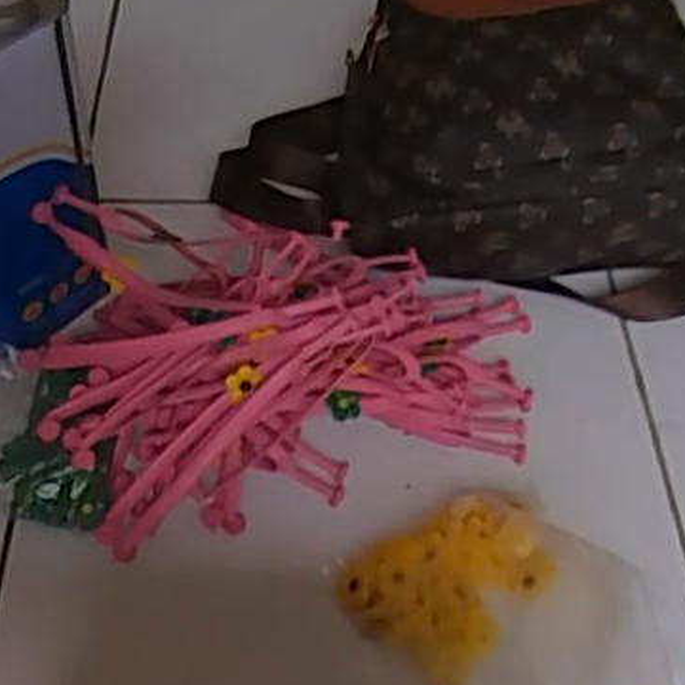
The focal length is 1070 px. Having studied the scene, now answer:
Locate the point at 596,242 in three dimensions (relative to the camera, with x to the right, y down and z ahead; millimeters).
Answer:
(163, -65, 702)

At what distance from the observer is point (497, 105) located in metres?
0.674

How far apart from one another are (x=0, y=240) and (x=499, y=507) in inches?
13.28

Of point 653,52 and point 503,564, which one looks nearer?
point 503,564

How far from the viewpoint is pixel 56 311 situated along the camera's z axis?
27.67 inches

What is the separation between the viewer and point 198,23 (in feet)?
3.379

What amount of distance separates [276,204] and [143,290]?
14.0 cm

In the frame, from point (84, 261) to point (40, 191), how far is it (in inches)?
2.83

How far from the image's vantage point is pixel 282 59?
1.024 m

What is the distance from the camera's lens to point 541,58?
67.6cm

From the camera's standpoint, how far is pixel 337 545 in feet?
2.162

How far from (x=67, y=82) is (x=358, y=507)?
0.308 metres

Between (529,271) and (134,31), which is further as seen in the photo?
(134,31)

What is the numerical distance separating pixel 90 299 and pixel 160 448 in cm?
13.5

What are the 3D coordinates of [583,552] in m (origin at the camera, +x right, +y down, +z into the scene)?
(0.132, 0.115, 0.621)

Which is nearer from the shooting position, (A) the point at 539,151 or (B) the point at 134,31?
(A) the point at 539,151

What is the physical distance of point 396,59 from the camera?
2.345 feet

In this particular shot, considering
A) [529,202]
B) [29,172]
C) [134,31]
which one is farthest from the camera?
[134,31]

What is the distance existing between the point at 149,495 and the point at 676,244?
370 millimetres

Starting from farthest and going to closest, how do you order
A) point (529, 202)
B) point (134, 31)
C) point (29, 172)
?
point (134, 31)
point (529, 202)
point (29, 172)

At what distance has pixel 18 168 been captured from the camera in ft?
2.002

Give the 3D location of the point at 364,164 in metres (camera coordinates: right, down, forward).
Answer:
(0.015, -0.120, 0.716)

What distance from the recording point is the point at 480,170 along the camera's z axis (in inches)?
26.61
